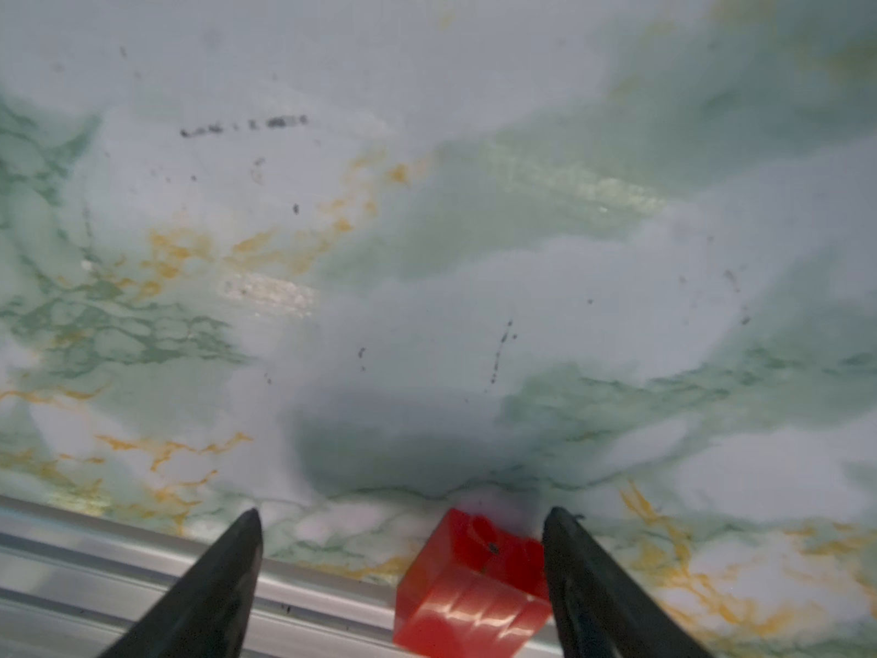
Query: Which would survive longer if the image were gradually cropped from the left: the aluminium rail at (17, 529) or the lone red lego at (473, 582)?
Result: The lone red lego
Query: Pushing the lone red lego at (473, 582) over toward the aluminium rail at (17, 529): left or right, camera view?
Result: Left
